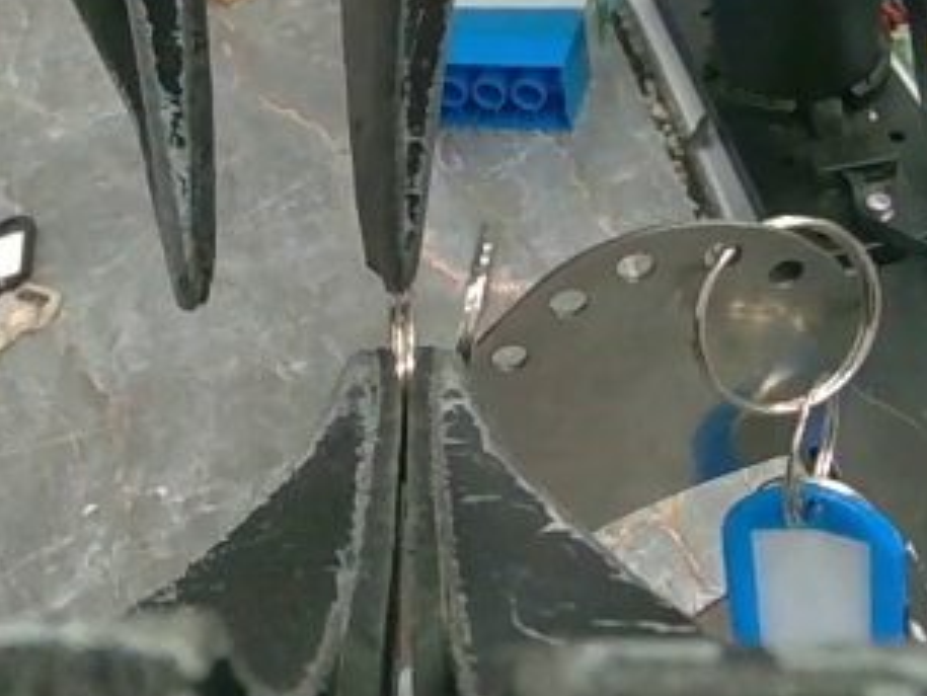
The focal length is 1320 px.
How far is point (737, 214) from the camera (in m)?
0.462
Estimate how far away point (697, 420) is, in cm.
15.8
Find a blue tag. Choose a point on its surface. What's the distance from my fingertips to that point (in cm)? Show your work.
Where the fingertips would meet: pixel (407, 378), depth ≈ 14.9 cm
Blue tag: pixel (819, 566), depth ≈ 16.8 cm
Forward = object depth − fingertip depth = 16.8 − 14.9 = 1.9 cm
Right of the fingertips ≈ 5.2 cm
Down from the fingertips ≈ 2.7 cm
Total distance = √(forward² + right² + down²) = √(1.9² + 5.2² + 2.7²) = 6.2 cm
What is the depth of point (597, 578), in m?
0.085
